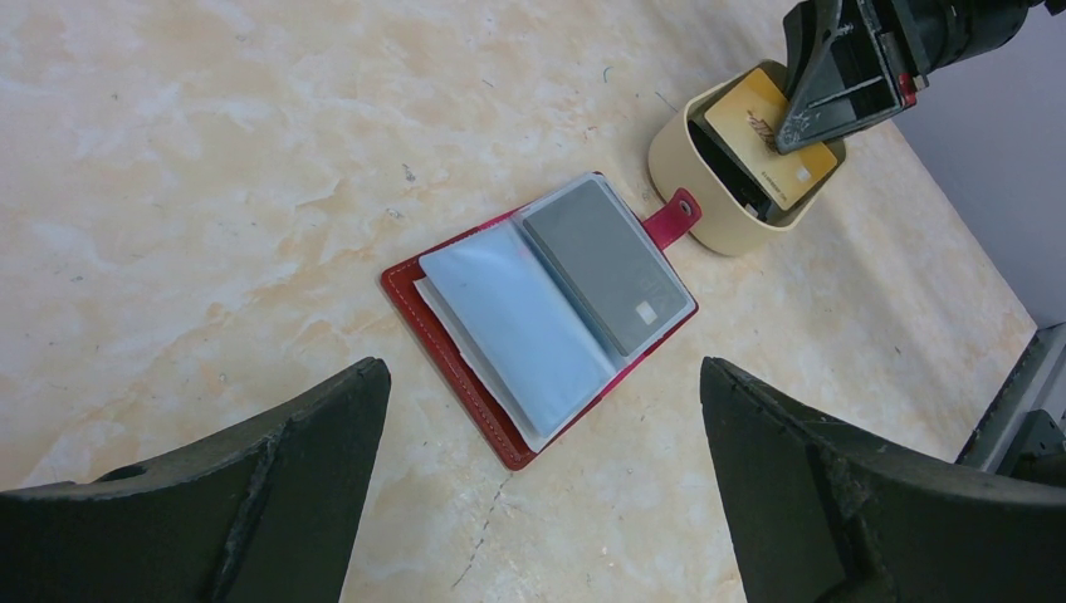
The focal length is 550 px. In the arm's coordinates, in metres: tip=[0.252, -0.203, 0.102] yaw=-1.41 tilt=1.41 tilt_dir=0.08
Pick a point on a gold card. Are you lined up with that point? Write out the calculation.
Gold card: pixel (746, 116)
Where the gripper would land if it went straight down: (444, 449)
Gap right in the image ≈ 0.169 m
Gap up in the image ≈ 0.228 m
Image right, in the arm's axes = (cos(yaw), sin(yaw)) = (cos(-1.41), sin(-1.41)) = (0.160, -0.987)
Image up, in the arm's axes = (-sin(yaw), cos(yaw)) = (0.987, 0.160)
Move = gap right · image right + gap up · image up = 0.169 · (0.160, -0.987) + 0.228 · (0.987, 0.160) = (0.252, -0.130) m
Goal = tip + move = (0.252, -0.203) + (0.252, -0.130) = (0.504, -0.333) m
Length of the move = √(0.252² + (-0.130)²) = 0.284 m
Lined up (within 0.02 m)? 0.284 ≥ 0.02, so no
